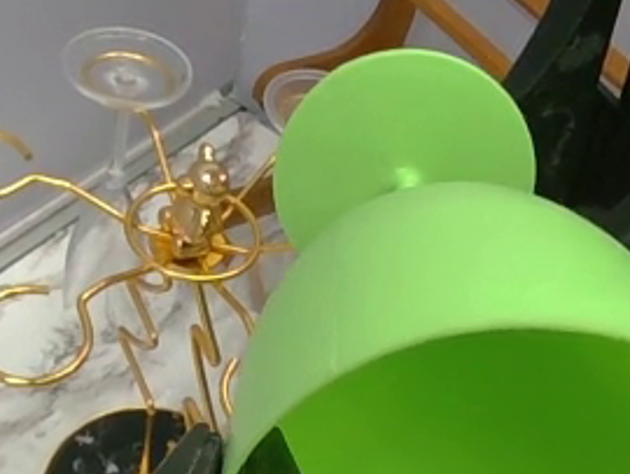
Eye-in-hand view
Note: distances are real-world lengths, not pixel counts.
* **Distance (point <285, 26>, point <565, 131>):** 26.5 inches.
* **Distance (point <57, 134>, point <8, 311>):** 6.6 inches.
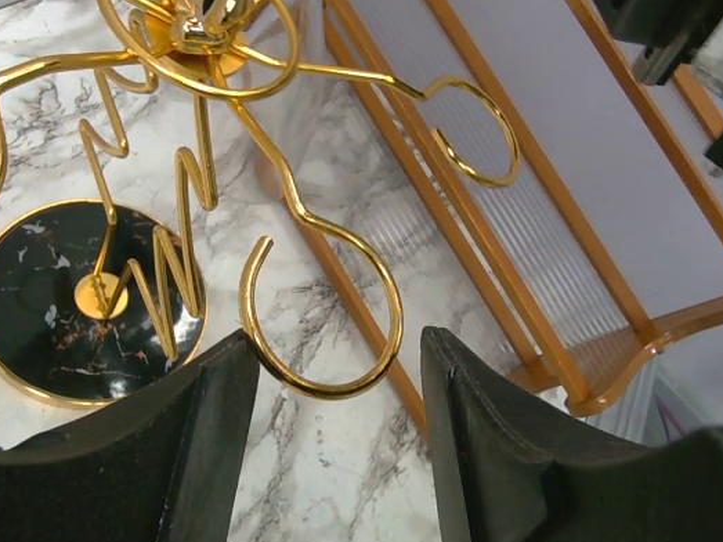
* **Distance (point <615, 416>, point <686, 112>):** 16.3 inches.
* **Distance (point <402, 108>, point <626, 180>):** 8.3 inches.
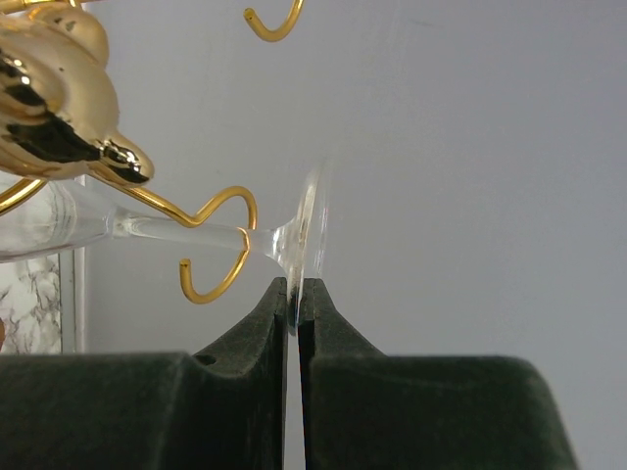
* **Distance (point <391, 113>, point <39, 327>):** 17.4 inches.
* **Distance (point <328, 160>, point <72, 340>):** 16.0 inches.
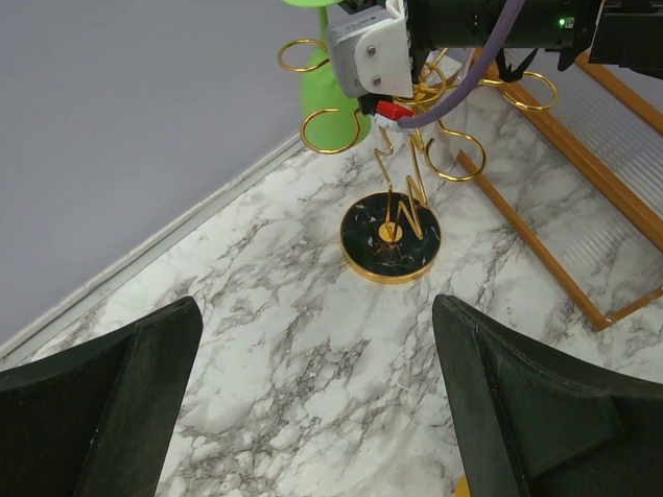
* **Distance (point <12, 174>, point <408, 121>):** 18.0 inches.
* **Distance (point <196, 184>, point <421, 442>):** 19.9 inches.
